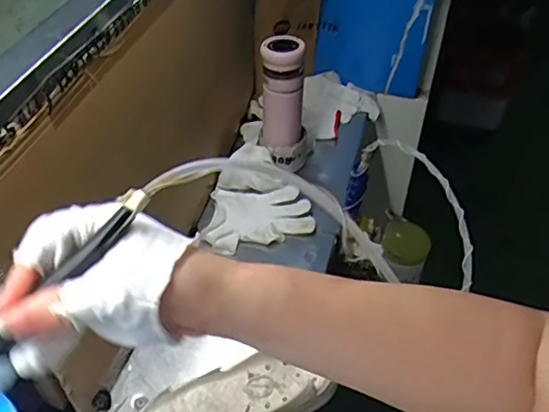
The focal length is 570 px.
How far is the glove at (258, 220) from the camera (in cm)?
91.3
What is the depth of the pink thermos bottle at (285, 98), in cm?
94.2
